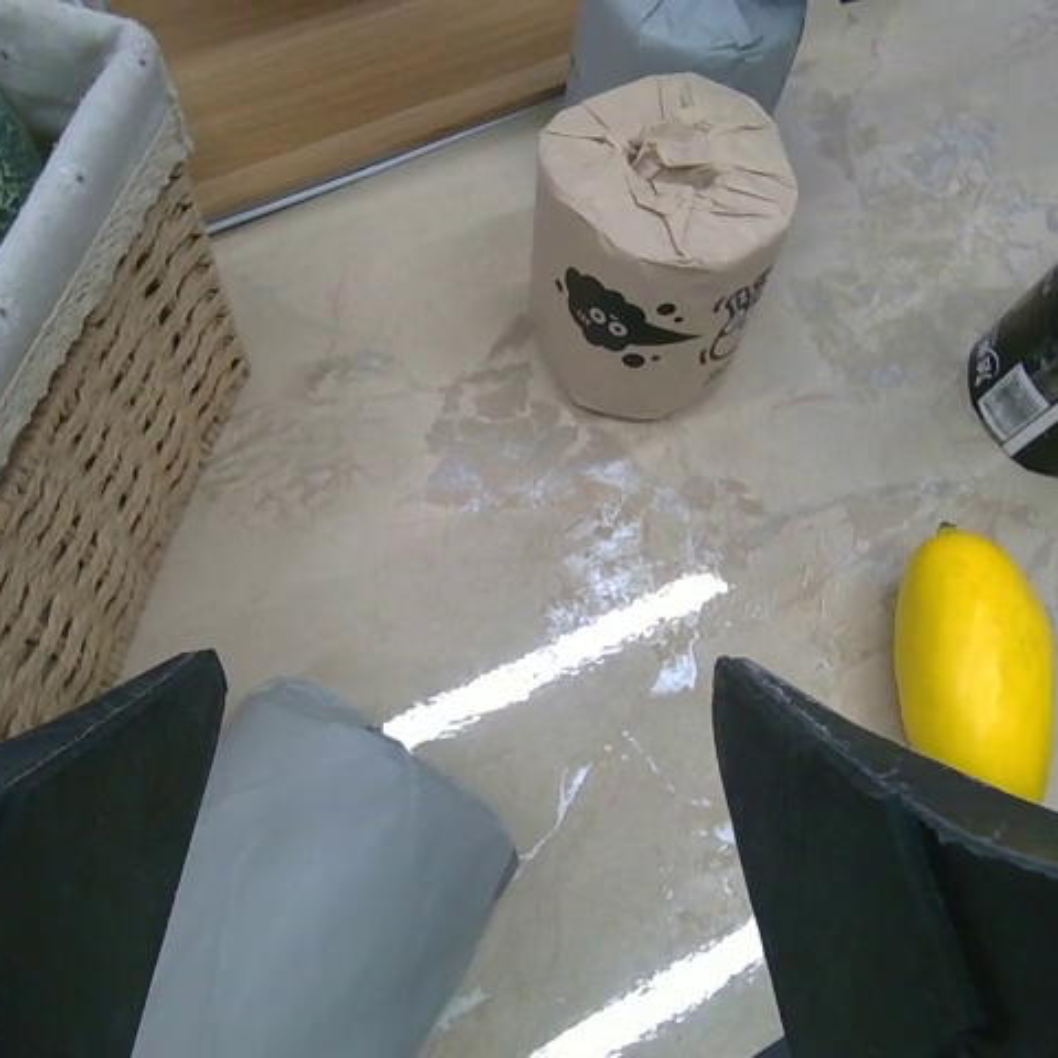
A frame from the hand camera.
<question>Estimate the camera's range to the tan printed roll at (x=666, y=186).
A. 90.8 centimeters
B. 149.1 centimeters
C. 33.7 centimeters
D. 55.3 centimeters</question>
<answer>C. 33.7 centimeters</answer>
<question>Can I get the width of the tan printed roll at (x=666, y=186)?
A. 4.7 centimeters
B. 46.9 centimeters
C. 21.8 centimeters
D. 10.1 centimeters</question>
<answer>D. 10.1 centimeters</answer>
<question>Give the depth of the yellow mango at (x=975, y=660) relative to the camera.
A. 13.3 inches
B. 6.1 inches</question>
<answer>A. 13.3 inches</answer>
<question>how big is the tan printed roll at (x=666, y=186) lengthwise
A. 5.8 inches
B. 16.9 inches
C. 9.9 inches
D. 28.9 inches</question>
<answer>A. 5.8 inches</answer>
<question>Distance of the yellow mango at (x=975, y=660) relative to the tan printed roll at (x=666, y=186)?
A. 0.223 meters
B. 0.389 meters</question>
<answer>A. 0.223 meters</answer>
